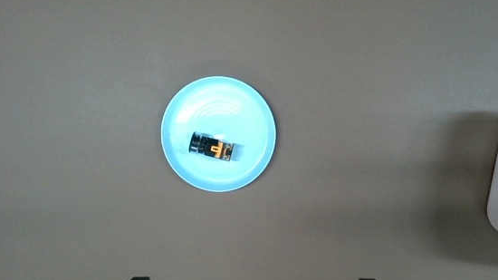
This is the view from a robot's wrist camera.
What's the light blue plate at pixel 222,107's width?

Approximately 185 mm.

